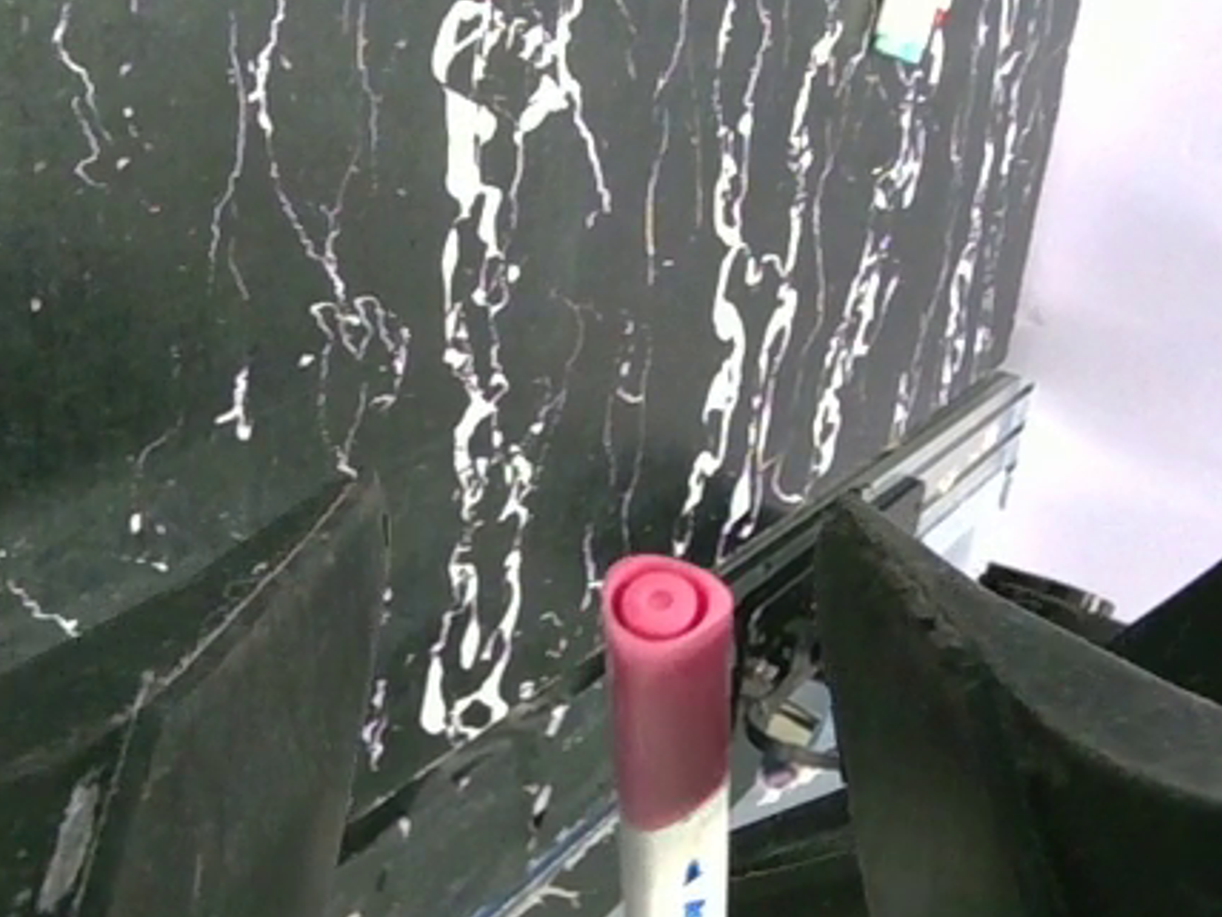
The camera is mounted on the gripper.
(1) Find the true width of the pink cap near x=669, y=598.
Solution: 1.2 centimetres or so.
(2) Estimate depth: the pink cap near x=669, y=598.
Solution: Its depth is about 11.9 centimetres.
